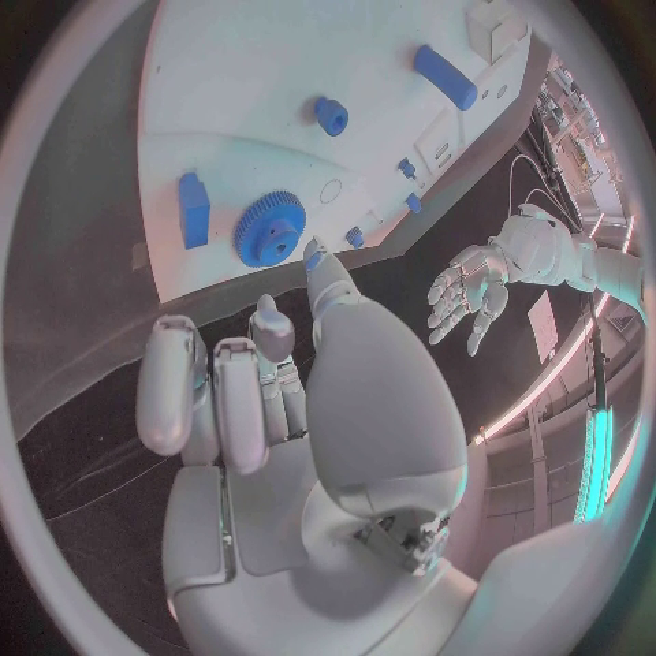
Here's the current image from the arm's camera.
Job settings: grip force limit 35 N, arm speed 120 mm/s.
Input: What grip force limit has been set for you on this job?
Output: 35 N
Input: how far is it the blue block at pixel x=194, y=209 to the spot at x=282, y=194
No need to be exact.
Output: 7 cm.
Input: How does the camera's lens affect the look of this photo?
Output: It gives a wide, fisheye-like view with curved distortion and a round, dark-cornered frame.
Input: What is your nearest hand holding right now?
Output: Nothing
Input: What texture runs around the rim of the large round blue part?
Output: Its rim is lined with many small, evenly spaced teeth.
